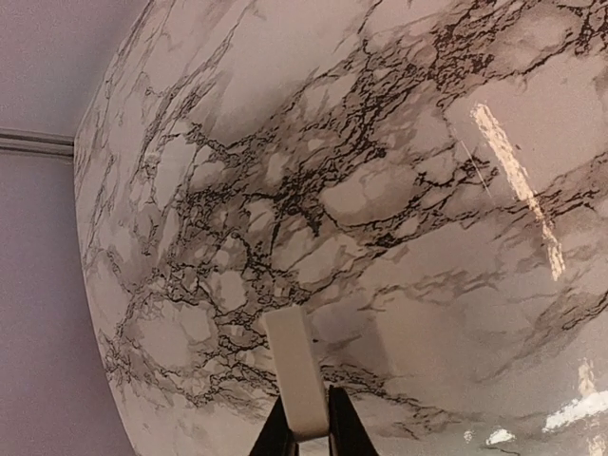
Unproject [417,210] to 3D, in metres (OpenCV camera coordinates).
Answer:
(0.038, -0.009, 0.109)

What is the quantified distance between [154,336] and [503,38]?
279 millimetres

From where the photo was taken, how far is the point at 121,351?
0.893 feet

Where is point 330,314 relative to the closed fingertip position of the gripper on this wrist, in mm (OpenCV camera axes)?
(7, -20, 37)

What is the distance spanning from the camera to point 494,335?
3.62 inches

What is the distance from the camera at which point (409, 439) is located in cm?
10.7

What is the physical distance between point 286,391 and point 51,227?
509mm

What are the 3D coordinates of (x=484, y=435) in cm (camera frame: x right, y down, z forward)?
(6.4, 7.4, 9.0)

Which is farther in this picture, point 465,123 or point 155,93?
point 155,93

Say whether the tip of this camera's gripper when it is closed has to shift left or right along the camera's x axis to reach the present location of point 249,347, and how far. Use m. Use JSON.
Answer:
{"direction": "left", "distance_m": 0.033}

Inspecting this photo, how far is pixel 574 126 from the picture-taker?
75 mm

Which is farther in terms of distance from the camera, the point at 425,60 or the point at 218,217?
the point at 218,217

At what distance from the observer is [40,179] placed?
399mm

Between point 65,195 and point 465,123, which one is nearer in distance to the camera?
point 465,123

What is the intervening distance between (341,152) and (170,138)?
0.460 ft

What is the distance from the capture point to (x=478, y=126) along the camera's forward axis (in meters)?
0.095

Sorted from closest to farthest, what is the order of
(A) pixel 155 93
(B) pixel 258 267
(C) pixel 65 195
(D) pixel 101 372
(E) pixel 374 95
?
1. (E) pixel 374 95
2. (B) pixel 258 267
3. (A) pixel 155 93
4. (D) pixel 101 372
5. (C) pixel 65 195

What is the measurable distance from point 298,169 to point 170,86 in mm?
149

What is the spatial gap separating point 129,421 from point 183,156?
0.302m

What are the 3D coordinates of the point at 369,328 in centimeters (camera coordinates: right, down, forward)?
(2.3, 3.6, 11.9)

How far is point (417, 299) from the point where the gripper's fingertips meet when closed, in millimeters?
50

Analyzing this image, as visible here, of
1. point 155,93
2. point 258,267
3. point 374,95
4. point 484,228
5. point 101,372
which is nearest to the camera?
point 484,228

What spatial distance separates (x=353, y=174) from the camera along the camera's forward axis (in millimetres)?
123

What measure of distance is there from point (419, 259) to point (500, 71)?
7.4 centimetres

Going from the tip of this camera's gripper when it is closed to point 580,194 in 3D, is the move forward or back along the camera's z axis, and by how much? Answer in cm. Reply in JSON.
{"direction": "back", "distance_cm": 1.8}

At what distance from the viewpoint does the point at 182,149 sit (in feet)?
0.638

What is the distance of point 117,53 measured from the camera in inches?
11.96
